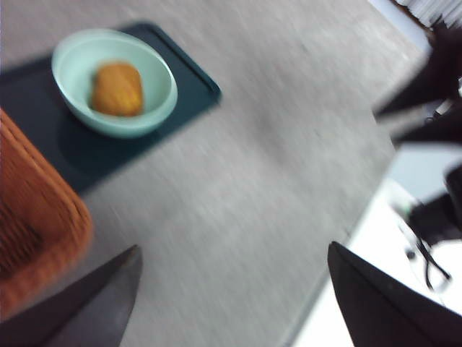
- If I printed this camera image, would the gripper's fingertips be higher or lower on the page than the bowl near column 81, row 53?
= lower
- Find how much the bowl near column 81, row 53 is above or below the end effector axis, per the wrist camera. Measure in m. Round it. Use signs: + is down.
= -0.07
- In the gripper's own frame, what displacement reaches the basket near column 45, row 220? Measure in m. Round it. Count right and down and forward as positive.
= [-0.16, 0.06, 0.14]
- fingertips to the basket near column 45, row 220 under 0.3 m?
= yes
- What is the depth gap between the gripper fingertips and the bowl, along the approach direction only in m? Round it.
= 0.29
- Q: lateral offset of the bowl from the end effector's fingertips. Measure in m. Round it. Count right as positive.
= -0.18
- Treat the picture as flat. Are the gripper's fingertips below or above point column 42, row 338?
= above
